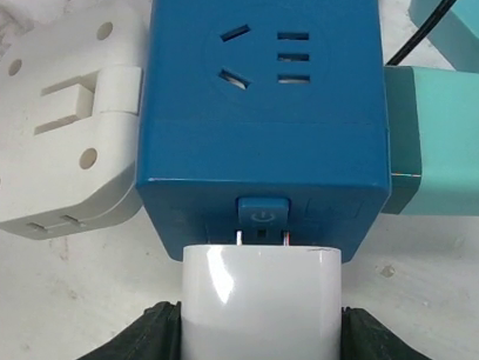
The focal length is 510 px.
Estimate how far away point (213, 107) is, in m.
0.116
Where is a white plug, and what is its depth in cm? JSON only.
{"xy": [54, 173], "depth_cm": 13.4}
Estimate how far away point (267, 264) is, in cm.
12.2
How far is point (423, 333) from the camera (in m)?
0.214
